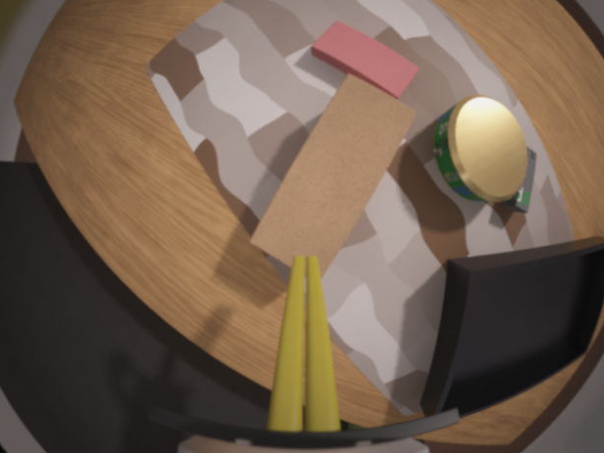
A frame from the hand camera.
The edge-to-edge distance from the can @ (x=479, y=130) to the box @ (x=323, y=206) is 2.9 cm.
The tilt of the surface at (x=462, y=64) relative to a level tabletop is 0°.
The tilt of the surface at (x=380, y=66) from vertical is 90°.
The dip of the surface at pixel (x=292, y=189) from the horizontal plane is 0°.
